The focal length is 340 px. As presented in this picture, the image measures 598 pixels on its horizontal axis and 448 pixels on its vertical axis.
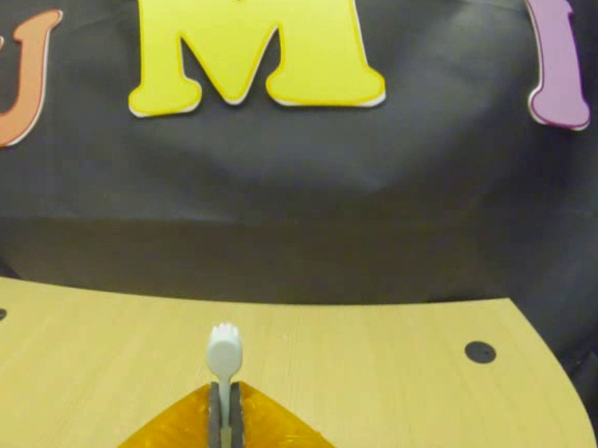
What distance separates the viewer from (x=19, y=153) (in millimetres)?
425

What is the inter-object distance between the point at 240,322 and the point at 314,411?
0.668ft

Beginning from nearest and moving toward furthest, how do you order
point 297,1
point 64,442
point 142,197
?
1. point 64,442
2. point 297,1
3. point 142,197

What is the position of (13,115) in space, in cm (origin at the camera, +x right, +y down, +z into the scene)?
(-49.6, -24.3, 40.4)

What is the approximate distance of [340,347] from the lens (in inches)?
16.87

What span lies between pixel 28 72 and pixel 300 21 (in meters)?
0.474

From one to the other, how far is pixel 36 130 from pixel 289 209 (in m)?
0.460

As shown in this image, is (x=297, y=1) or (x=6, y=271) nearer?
(x=297, y=1)

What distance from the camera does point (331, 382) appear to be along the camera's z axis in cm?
36.1

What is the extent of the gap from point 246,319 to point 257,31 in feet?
1.580

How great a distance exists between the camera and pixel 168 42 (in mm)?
393

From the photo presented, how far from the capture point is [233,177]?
0.453 metres

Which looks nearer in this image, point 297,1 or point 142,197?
point 297,1

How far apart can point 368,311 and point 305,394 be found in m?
0.209

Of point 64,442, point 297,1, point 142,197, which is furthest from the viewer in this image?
point 142,197

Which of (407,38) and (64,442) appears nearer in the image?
(64,442)

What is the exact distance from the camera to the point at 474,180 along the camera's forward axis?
439 mm

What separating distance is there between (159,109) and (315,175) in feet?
0.820

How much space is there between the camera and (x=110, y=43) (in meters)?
0.383

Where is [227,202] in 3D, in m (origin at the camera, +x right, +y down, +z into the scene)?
(-0.101, -0.036, 0.465)

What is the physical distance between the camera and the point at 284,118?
42.7 cm

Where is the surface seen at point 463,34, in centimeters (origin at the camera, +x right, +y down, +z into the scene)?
(26.1, -31.2, 36.6)

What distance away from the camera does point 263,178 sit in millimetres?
453
